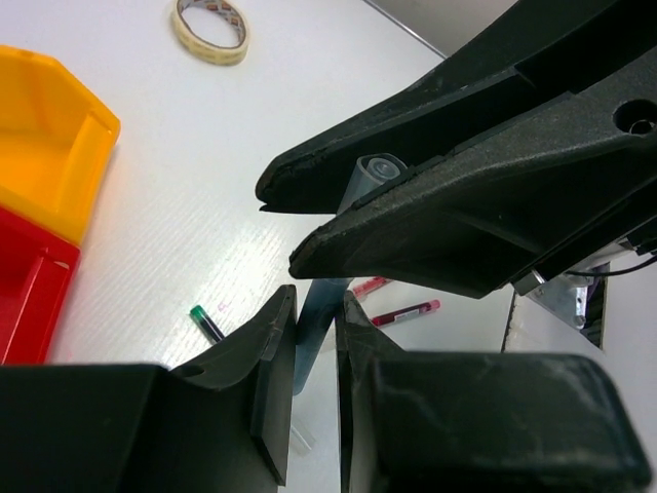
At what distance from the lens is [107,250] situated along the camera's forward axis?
31.3cm

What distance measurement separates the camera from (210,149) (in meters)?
0.387

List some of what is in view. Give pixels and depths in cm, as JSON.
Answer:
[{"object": "bench", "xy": [206, 185], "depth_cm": 37.0}]

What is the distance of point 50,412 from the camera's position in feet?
0.107

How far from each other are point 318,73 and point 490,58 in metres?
0.431

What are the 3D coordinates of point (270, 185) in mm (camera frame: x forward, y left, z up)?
(94, 14, 15)

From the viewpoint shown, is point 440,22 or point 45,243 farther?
point 440,22

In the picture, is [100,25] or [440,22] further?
[440,22]

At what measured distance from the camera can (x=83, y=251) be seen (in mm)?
306

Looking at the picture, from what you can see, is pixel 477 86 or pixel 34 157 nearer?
pixel 477 86

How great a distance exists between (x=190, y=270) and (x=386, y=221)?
0.275 meters

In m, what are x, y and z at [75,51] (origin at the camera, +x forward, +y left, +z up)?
(0.378, 0.245, 0.191)

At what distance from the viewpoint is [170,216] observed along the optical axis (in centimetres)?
34.4

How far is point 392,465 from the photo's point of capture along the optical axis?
3.0 cm

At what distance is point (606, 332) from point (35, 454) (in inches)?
23.18

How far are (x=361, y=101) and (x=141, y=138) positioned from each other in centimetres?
26.6

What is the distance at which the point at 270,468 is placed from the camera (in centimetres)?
8.2

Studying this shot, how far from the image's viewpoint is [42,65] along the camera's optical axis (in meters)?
0.274
